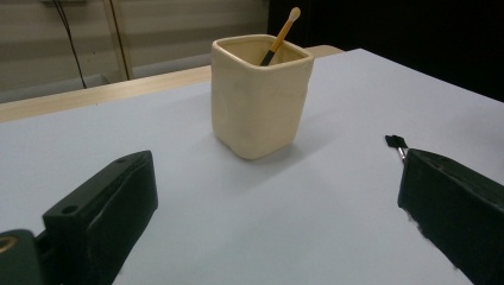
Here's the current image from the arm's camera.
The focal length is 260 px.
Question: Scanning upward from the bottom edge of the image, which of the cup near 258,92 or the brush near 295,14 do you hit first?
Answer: the cup

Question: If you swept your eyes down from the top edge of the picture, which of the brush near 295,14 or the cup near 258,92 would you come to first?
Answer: the brush

